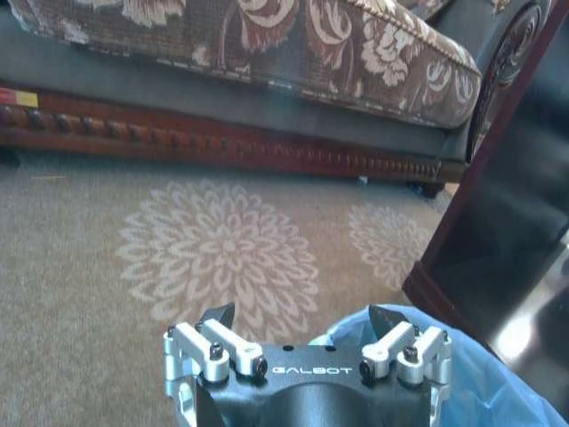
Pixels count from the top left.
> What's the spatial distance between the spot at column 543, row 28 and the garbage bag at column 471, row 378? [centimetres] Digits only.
60.2
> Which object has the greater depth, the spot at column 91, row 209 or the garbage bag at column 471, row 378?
spot at column 91, row 209
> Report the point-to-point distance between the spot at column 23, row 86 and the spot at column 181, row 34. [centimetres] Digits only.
28.4
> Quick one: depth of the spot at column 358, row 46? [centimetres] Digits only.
70.0
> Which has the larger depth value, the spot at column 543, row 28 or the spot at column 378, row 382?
spot at column 543, row 28
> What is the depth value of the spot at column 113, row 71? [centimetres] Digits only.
55.3
